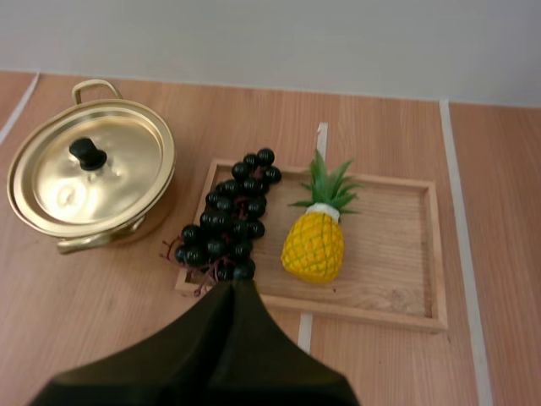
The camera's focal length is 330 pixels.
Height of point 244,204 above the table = 39 mm
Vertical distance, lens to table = 345 mm
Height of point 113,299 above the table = 0 mm
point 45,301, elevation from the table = 0 mm
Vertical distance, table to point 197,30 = 87 mm
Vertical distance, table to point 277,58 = 53 mm
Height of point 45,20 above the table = 91 mm
